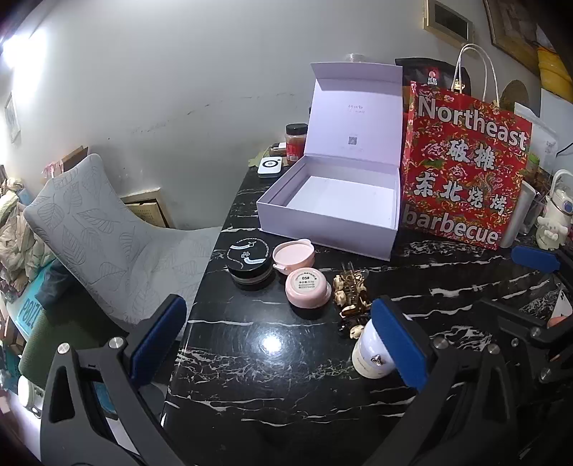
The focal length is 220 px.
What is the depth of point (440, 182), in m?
0.28
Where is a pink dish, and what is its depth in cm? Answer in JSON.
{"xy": [293, 255], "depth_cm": 30.7}
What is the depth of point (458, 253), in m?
0.28
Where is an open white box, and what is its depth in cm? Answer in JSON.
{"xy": [340, 201], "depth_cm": 42.7}
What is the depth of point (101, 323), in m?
0.59
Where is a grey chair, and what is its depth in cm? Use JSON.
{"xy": [104, 237], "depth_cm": 59.4}
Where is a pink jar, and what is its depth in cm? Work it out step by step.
Pixel: (307, 287)
Opposite edges: (308, 267), (308, 309)
Apparent size = 309 − 267 = 42 px
True size ≈ 5.1 cm
Depth = focal length × true size / apparent size = 220 × 5.1 / 42 = 26.7 cm
